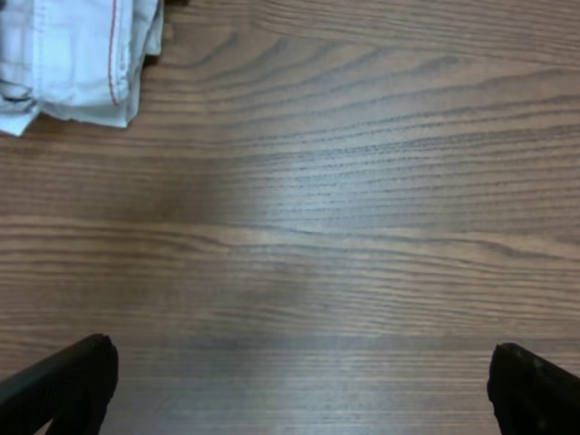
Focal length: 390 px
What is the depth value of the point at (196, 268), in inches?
9.8 inches
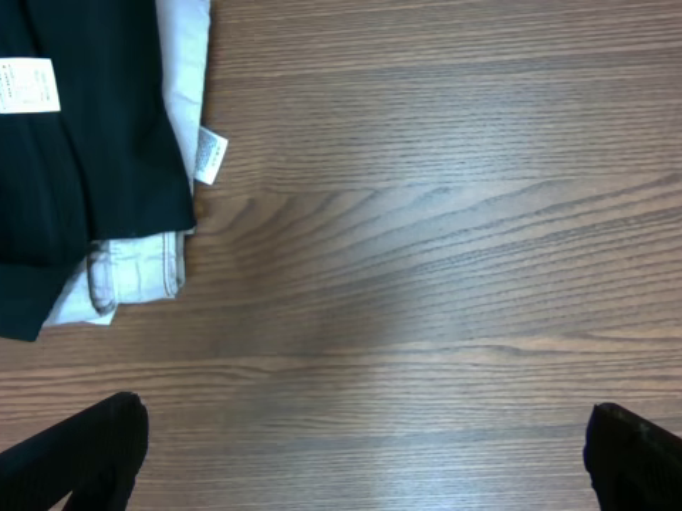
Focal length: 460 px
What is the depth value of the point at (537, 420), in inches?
13.9 inches
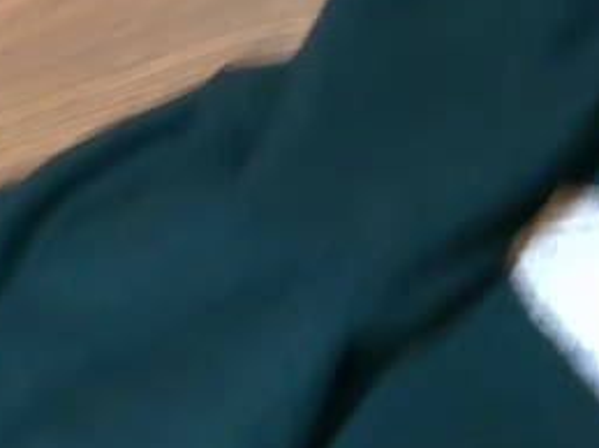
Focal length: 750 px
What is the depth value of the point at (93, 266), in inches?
11.5 inches
